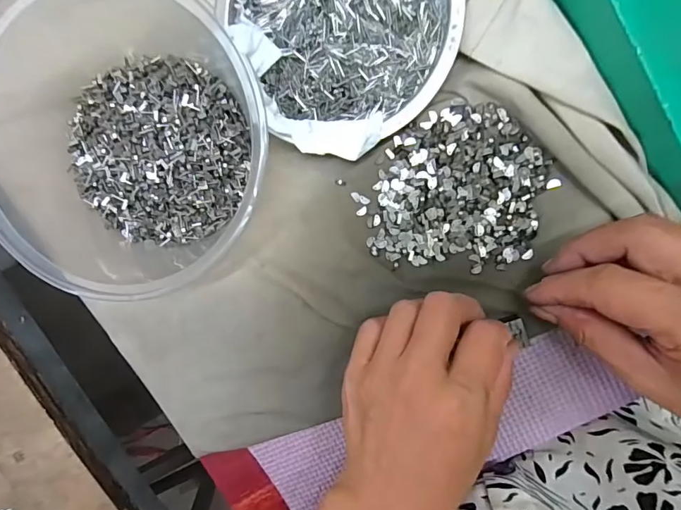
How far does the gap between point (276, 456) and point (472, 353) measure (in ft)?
0.506

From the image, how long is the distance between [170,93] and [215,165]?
4.3 cm

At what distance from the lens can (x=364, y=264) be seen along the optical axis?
26.2 centimetres

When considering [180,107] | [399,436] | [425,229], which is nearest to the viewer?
[399,436]

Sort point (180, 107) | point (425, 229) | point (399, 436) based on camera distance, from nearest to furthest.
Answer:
1. point (399, 436)
2. point (180, 107)
3. point (425, 229)

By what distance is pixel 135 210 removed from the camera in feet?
0.804

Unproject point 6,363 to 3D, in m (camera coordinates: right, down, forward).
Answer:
(-0.202, 0.066, 0.241)

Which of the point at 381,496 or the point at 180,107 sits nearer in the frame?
the point at 381,496

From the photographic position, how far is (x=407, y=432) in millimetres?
199

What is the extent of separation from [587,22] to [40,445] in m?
0.378

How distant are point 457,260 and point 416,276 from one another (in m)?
0.025

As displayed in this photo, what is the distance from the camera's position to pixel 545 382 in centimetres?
27.4

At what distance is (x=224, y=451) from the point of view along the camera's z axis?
11.04 inches

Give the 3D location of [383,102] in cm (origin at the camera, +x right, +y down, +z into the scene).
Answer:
(2.2, -8.1, 24.8)

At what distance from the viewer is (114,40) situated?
235 millimetres

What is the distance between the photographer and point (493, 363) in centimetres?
20.1

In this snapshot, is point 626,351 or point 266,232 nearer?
point 626,351

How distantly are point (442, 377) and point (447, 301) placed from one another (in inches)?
1.49

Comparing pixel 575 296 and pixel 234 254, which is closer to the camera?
pixel 575 296

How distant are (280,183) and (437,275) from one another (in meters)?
0.107

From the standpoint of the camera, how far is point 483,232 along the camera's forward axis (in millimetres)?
257

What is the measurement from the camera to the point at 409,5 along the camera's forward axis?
0.803 ft

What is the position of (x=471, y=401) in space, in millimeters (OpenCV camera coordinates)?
(55, 64, 189)
